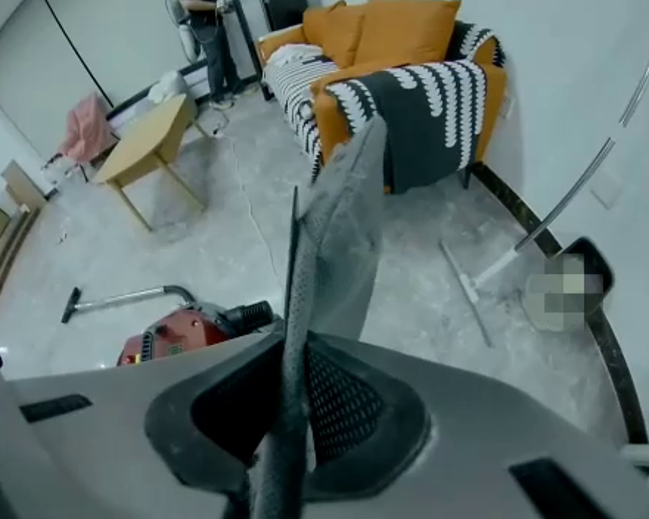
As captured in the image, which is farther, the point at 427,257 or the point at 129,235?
the point at 129,235

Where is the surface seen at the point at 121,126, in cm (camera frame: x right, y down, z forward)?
(-258.9, -166.6, 183.6)

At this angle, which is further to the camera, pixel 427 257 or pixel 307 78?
pixel 307 78

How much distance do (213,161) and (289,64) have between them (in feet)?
2.858

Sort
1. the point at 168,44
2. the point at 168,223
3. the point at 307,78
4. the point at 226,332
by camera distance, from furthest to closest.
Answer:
the point at 168,44 > the point at 168,223 > the point at 307,78 > the point at 226,332

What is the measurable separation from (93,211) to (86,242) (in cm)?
44.6

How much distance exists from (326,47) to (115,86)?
279.0 cm

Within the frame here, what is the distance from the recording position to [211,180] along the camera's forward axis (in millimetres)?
1244

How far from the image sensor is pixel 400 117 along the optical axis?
1.641 ft

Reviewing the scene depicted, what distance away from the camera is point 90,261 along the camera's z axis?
42.53 inches

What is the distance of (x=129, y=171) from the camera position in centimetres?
74.1

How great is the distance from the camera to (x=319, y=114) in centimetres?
50.6

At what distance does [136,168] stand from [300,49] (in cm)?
128.0

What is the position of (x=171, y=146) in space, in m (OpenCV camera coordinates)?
(-0.752, -0.550, 0.857)

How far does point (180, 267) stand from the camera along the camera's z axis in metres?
0.954

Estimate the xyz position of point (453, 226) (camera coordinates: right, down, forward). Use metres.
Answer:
(0.535, -0.123, 0.873)

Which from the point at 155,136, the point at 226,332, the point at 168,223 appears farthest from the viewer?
the point at 168,223

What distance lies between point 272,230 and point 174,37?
279.9 cm

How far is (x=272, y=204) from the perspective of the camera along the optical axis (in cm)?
106.0

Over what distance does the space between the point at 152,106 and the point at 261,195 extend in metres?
1.945

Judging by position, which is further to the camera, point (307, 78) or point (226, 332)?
point (307, 78)

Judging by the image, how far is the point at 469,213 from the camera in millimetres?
890

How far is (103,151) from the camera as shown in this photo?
1861mm
